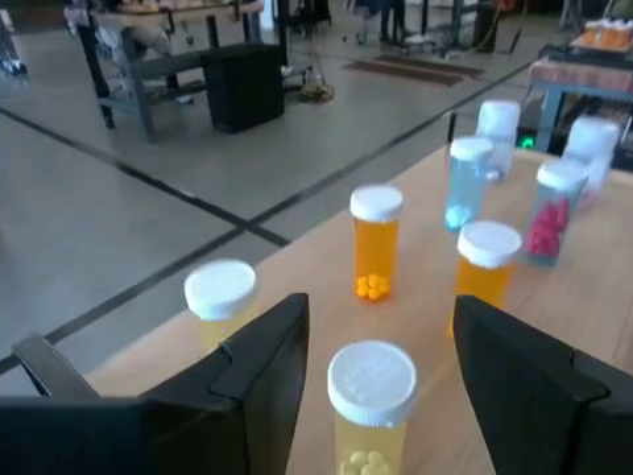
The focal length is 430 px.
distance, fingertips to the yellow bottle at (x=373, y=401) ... 0.028 metres
